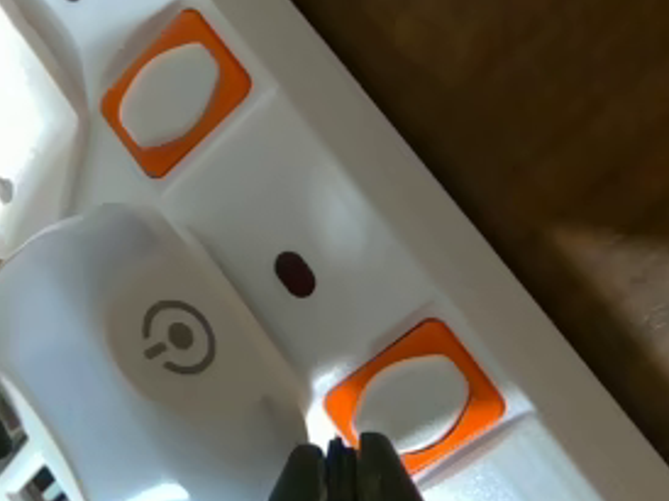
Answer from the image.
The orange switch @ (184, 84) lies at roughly 4.3 in from the camera.
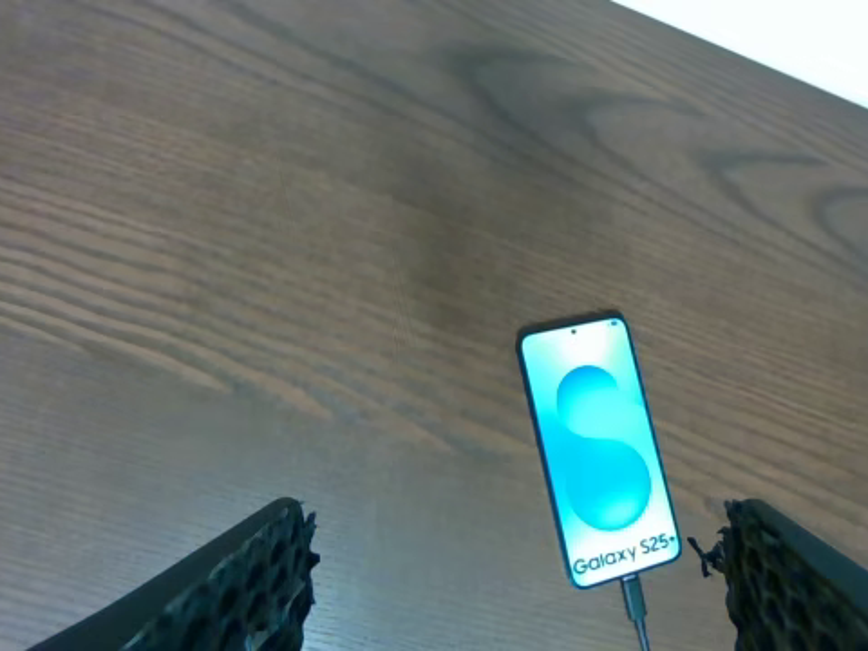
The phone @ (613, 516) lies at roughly 14.1 in from the camera.
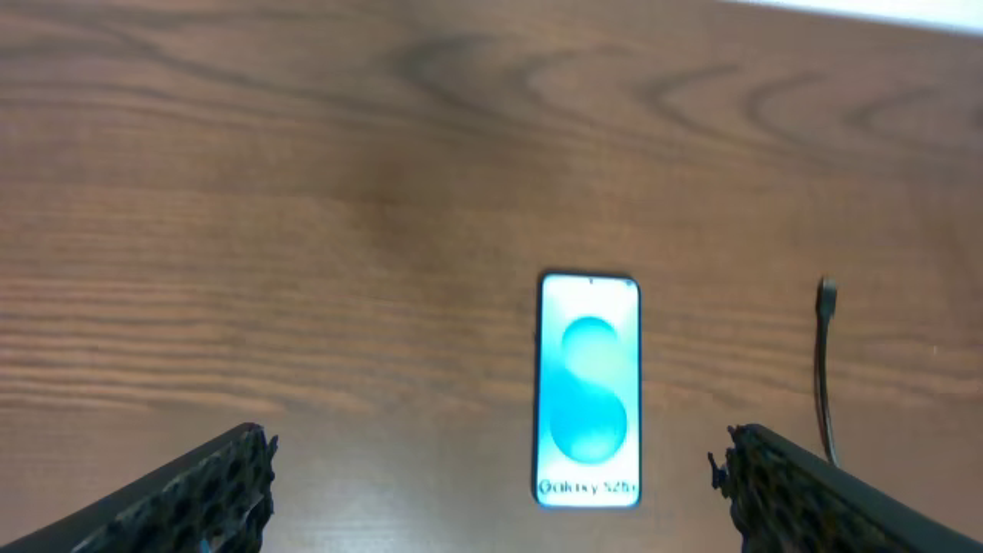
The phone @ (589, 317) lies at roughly 14.0 in from the camera.
